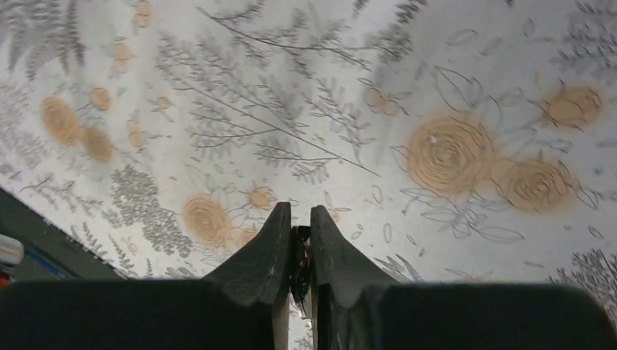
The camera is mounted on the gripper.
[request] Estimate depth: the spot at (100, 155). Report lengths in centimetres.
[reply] About 30.2 centimetres from the camera.
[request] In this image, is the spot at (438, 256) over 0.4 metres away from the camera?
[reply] No.
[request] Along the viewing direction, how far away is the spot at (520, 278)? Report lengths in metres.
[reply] It's roughly 0.207 metres from the lens.
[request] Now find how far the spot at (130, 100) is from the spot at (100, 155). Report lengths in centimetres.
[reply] About 6.3 centimetres apart.
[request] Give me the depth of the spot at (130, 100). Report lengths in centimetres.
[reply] Looks like 26.7 centimetres.
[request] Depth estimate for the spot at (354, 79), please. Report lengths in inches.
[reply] 7.9 inches from the camera.
